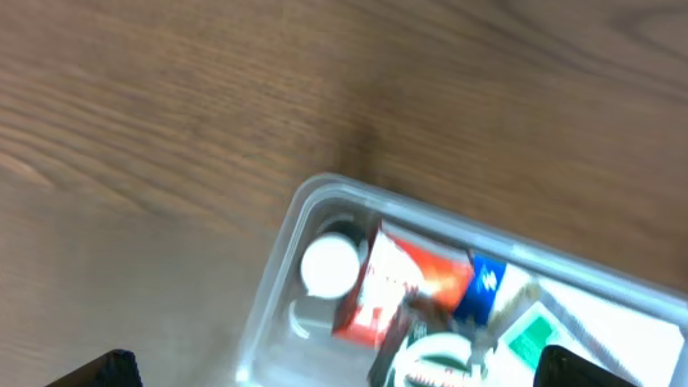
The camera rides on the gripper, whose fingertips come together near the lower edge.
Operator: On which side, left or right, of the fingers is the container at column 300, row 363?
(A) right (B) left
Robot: (B)
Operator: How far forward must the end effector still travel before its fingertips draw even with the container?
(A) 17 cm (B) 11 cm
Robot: (A)
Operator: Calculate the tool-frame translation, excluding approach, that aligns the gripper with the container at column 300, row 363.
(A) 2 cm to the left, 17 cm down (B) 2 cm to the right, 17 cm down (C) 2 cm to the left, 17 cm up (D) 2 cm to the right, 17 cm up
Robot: (A)
